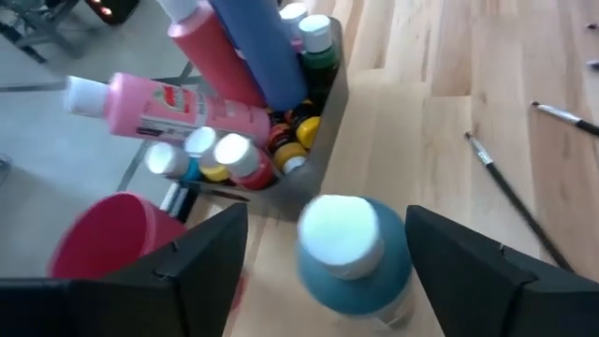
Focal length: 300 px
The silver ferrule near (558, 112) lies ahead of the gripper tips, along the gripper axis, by 6 in.
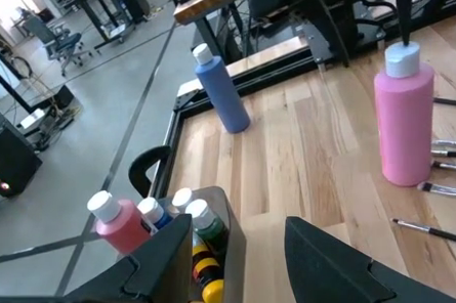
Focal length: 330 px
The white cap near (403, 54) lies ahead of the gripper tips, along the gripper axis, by 9 in.
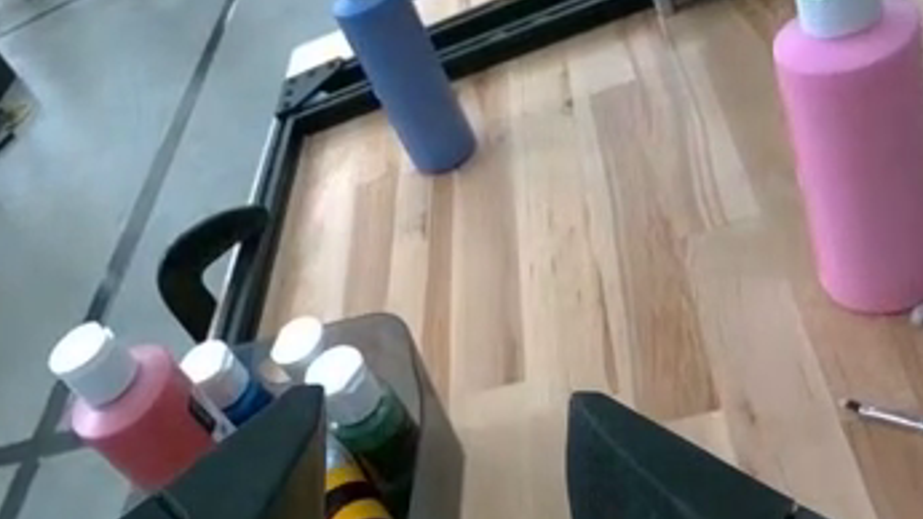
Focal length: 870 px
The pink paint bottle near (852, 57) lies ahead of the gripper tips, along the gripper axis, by 9 in.
